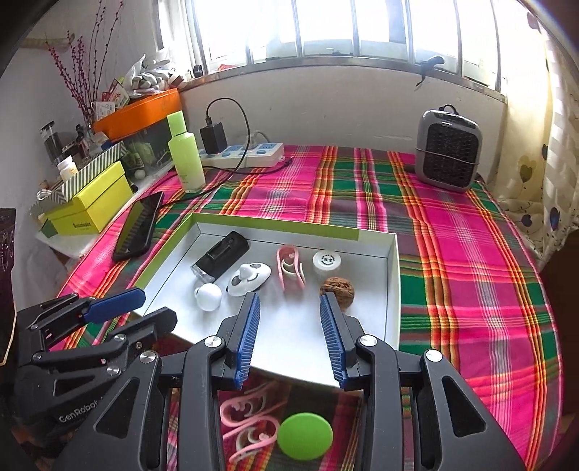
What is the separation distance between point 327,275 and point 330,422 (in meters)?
0.129

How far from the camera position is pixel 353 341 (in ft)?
0.258

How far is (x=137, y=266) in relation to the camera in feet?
0.843

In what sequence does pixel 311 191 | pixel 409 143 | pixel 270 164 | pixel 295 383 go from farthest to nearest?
pixel 409 143 > pixel 270 164 > pixel 311 191 > pixel 295 383

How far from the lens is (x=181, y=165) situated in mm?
345

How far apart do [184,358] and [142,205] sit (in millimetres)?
387

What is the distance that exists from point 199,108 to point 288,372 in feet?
2.272

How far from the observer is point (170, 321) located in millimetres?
130

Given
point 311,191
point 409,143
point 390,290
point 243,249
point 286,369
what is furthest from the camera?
point 409,143

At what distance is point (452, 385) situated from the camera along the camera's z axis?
0.048 m

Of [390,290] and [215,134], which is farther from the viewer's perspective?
[215,134]

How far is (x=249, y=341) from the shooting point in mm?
88

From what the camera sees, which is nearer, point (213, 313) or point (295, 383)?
point (295, 383)

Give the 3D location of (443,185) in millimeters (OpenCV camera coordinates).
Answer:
(268, -99, 306)

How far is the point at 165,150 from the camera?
536 millimetres

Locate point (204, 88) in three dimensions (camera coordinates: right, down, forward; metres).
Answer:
(-0.243, -0.450, 0.499)

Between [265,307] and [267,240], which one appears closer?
[265,307]

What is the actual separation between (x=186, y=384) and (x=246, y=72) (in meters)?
0.642

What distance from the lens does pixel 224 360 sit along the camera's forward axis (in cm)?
7.3

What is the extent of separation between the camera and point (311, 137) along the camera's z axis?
0.542 metres

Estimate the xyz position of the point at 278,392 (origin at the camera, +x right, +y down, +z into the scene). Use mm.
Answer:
(-7, 110, 138)

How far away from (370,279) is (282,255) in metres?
0.091

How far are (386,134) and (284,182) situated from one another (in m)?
0.336
